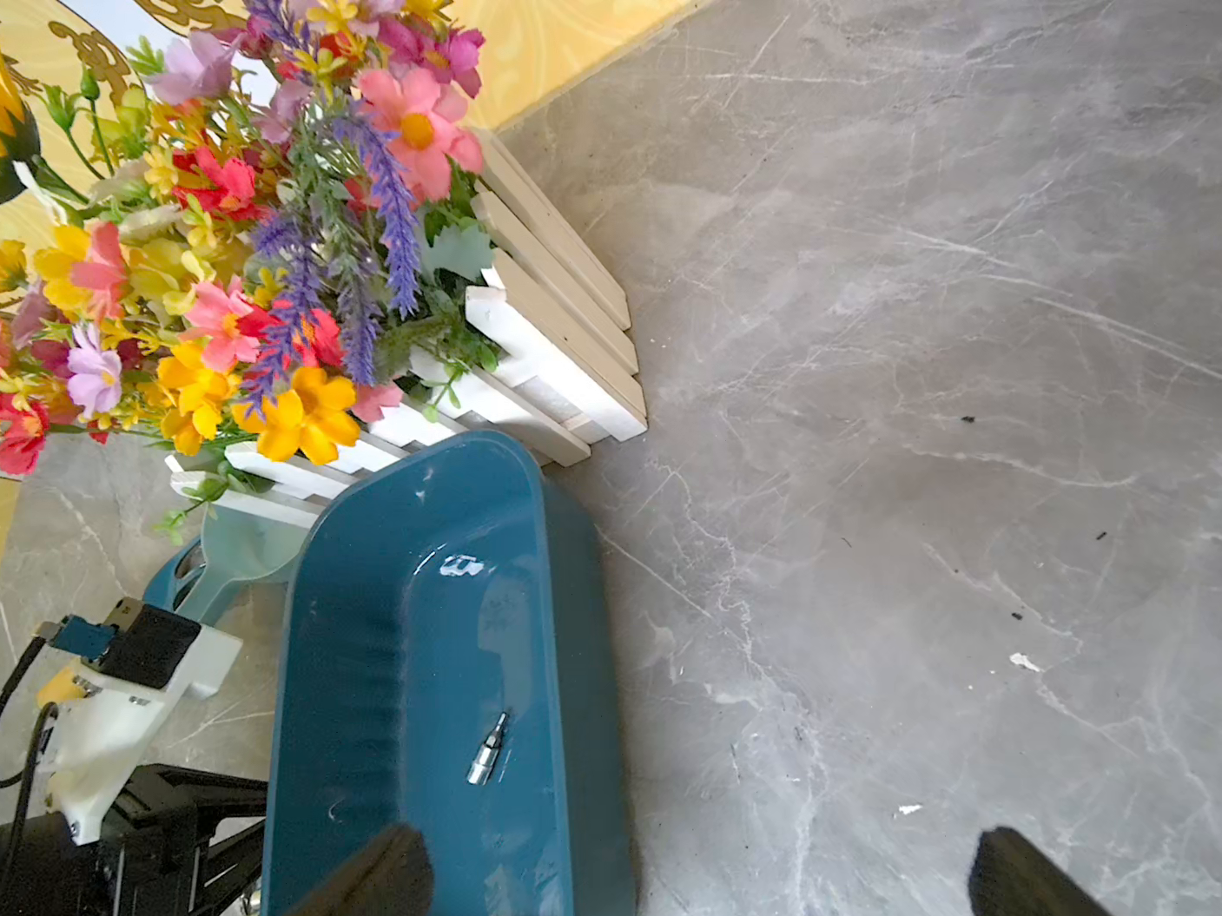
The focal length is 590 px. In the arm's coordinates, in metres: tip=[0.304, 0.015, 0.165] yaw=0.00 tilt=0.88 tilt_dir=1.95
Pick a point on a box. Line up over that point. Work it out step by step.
Box: pixel (370, 630)
Spot straight below the gripper: (858, 791)
Gap right in the picture ≈ -0.265 m
Gap up in the picture ≈ 0.072 m
Picture right, in the arm's axes = (cos(yaw), sin(yaw)) = (cos(0.00), sin(0.00)) = (1.000, 0.000)
Picture up, in the arm's axes = (-sin(yaw), cos(yaw)) = (0.000, 1.000)
Move = gap right × picture right + gap up × picture up = -0.265 × (1.000, 0.000) + 0.072 × (0.000, 1.000) = (-0.265, 0.072) m
New position = tip + move = (0.304, 0.015) + (-0.265, 0.072) = (0.039, 0.087) m
Distance to move = √((-0.265)² + 0.072²) = 0.275 m
Lined up before moving (within 0.02 m)? 0.275 ≥ 0.02, so no
